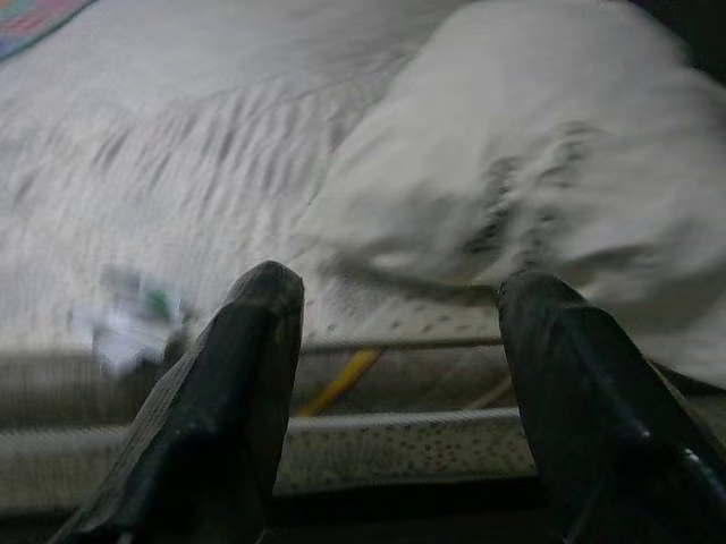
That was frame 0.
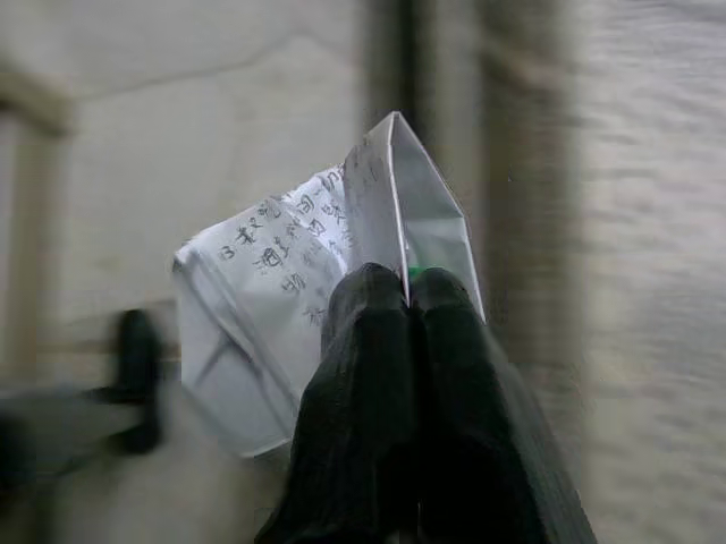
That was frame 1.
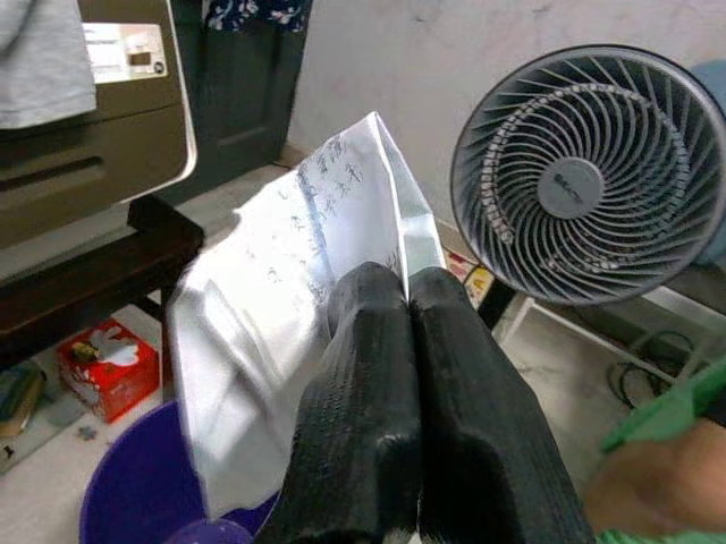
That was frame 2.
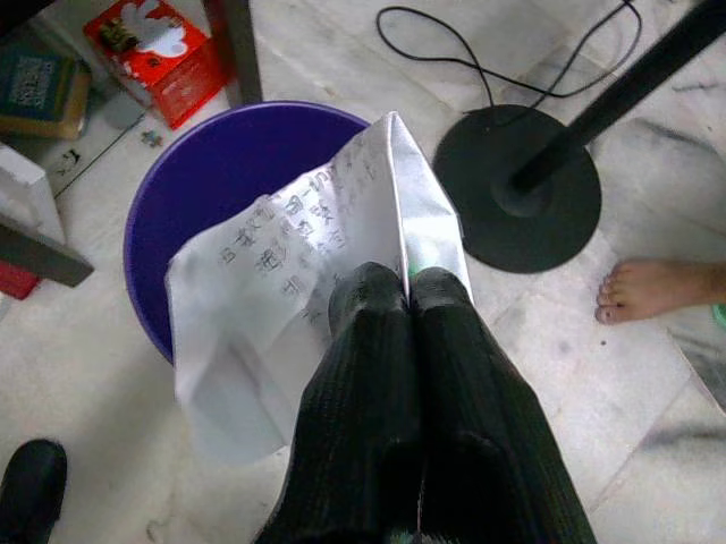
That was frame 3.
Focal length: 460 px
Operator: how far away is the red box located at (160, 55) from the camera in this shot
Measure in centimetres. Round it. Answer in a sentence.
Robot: The estimated depth of the red box located at (160, 55) from the camera is 63 cm.
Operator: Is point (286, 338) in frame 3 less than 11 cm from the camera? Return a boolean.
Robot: false
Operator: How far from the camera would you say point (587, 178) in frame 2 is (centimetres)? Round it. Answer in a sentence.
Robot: The camera is separated from point (587, 178) in frame 2 by 46 cm.
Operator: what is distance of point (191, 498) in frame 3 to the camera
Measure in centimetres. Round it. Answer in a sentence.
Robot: The depth of point (191, 498) in frame 3 is 63 cm.
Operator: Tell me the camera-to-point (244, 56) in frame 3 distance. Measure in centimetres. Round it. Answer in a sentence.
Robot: The distance from the camera to point (244, 56) in frame 3 is 60 cm.
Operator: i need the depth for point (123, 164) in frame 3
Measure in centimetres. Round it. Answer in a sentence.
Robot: In camera coordinates, point (123, 164) in frame 3 has a depth of 71 cm.
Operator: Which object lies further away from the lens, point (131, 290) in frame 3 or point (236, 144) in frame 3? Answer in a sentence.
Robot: Between point (131, 290) in frame 3 and point (236, 144) in frame 3, the greater distance from the camera belongs to point (236, 144) in frame 3.
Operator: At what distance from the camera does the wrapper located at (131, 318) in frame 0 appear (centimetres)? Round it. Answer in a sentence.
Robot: The estimated depth of the wrapper located at (131, 318) in frame 0 from the camera is 38 cm.
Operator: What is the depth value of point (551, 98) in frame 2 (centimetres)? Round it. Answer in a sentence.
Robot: Along the camera's viewing axis, point (551, 98) in frame 2 is 46 cm out.
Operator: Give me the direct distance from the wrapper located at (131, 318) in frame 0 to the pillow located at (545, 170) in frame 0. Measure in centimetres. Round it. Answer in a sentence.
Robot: The 3D distance between the wrapper located at (131, 318) in frame 0 and the pillow located at (545, 170) in frame 0 comes to 35 cm.
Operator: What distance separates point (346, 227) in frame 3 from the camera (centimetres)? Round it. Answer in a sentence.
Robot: In camera coordinates, point (346, 227) in frame 3 has a depth of 14 cm.
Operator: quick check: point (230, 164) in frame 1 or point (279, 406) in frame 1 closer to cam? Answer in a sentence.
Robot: Of point (230, 164) in frame 1 and point (279, 406) in frame 1, the camera is closer to point (279, 406) in frame 1.
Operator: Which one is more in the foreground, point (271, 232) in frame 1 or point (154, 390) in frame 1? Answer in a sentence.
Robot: Out of point (271, 232) in frame 1 and point (154, 390) in frame 1, closest to the camera is point (271, 232) in frame 1.
